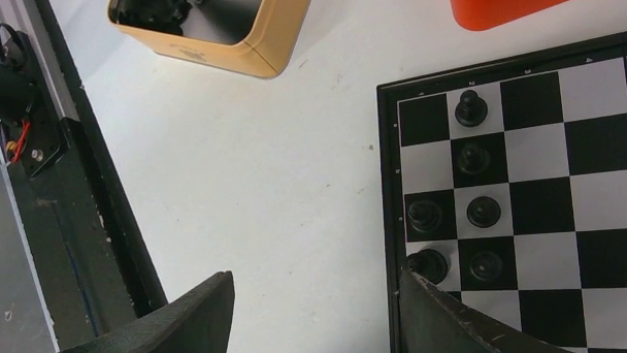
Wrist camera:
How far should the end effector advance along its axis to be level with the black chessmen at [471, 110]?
15.0 cm
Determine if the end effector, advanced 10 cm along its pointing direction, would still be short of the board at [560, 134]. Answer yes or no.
Yes
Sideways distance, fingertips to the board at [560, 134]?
Right by 15.7 cm
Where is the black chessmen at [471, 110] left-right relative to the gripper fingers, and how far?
Right by 10.3 cm
